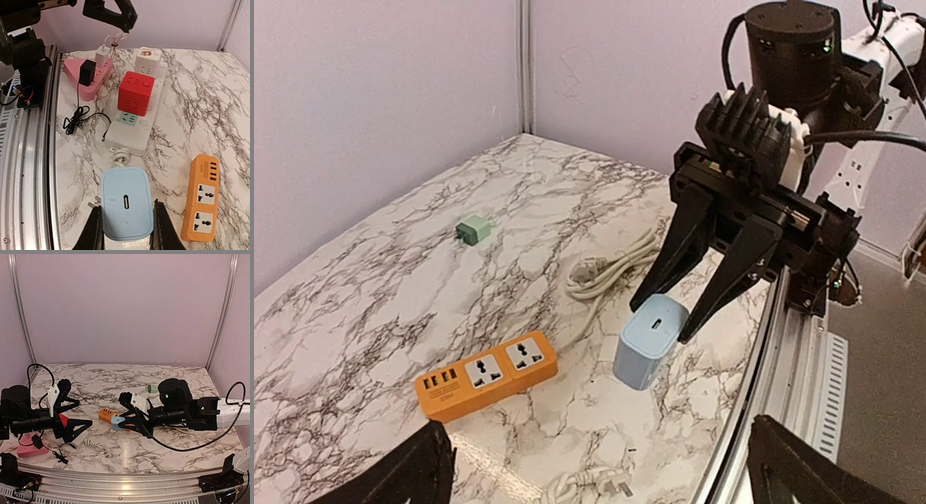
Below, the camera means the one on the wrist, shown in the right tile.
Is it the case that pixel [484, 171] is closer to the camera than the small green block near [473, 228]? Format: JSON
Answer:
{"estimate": false}
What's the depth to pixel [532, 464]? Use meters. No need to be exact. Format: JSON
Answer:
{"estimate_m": 0.31}
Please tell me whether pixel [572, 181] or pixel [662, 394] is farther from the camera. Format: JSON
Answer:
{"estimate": "pixel [572, 181]"}
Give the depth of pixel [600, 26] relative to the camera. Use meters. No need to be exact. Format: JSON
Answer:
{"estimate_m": 0.69}
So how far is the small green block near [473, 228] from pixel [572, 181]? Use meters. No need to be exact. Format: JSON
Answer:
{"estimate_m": 0.26}
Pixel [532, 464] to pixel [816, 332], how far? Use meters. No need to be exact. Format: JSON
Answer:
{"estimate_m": 0.42}
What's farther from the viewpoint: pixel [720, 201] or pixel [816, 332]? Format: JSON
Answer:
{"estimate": "pixel [816, 332]"}
